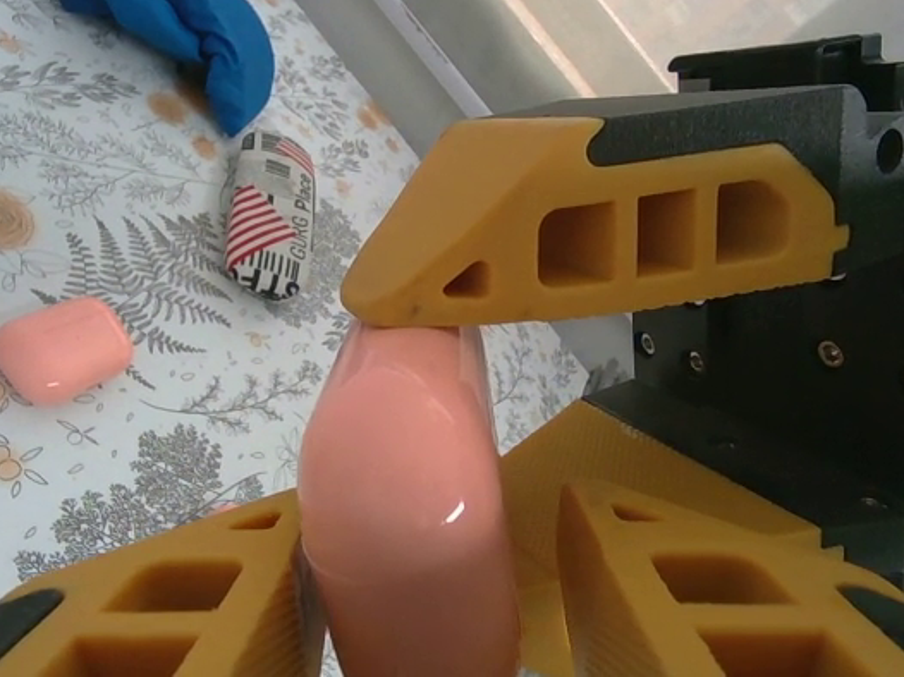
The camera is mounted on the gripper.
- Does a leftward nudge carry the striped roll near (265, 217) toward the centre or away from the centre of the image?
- away from the centre
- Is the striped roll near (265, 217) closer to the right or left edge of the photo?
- left
